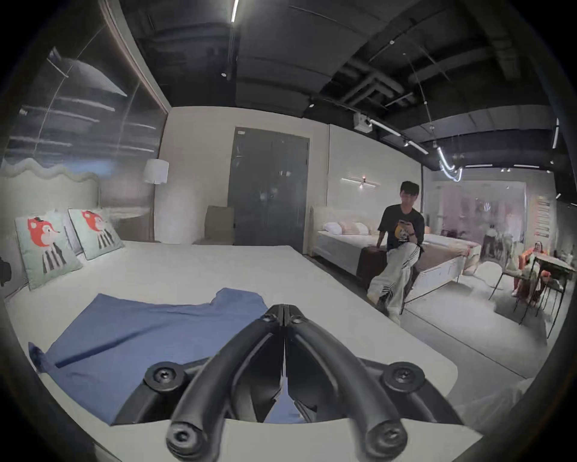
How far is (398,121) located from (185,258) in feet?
15.47

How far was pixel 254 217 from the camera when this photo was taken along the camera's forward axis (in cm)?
296.4

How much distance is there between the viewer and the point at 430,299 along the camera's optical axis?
143.0cm

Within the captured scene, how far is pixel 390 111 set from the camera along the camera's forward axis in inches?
122.35

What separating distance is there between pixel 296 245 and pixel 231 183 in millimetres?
1662

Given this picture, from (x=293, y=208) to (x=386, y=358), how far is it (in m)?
2.96

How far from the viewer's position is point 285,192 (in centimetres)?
307.1

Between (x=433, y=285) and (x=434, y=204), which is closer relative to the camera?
(x=433, y=285)

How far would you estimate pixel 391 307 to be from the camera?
122.2 cm

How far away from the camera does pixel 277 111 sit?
274.6 cm

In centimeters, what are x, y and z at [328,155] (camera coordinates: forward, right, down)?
(321.1, 80.4, -157.2)

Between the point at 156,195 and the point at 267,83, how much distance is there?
257.5cm

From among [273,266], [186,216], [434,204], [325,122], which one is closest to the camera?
[273,266]

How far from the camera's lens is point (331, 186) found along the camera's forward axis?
10.840 ft

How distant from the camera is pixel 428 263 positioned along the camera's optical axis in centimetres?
133.5

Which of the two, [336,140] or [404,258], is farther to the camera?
[336,140]

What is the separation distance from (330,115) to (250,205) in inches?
104.14

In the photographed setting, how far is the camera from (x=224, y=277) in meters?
0.73

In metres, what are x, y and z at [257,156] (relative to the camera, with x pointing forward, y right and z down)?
(2.827, -0.563, -1.351)

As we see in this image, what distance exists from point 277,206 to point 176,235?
6.145 feet

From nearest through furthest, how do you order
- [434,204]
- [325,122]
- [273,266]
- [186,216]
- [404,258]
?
[273,266] < [404,258] < [186,216] < [325,122] < [434,204]

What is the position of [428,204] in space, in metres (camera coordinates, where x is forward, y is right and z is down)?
(4.499, 4.780, -0.922)

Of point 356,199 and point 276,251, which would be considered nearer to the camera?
point 276,251
